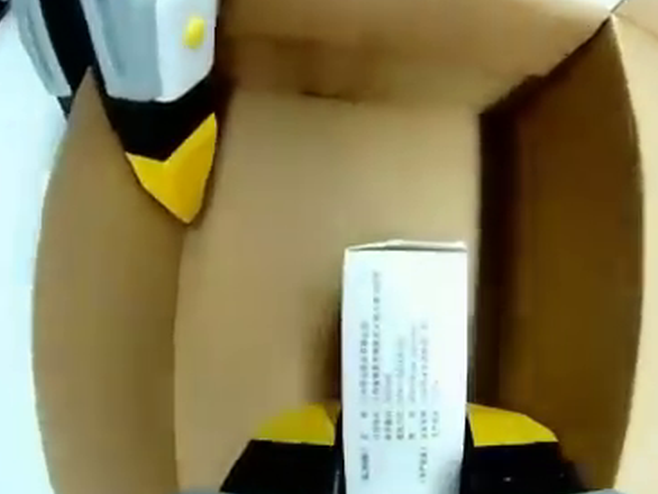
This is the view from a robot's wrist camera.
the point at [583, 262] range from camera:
0.10 m
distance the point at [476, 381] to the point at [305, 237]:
0.10 m
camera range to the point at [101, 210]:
0.11 m
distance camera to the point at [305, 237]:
0.17 m
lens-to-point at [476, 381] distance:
0.16 m
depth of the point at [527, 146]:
0.15 m
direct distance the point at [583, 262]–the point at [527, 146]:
0.07 m
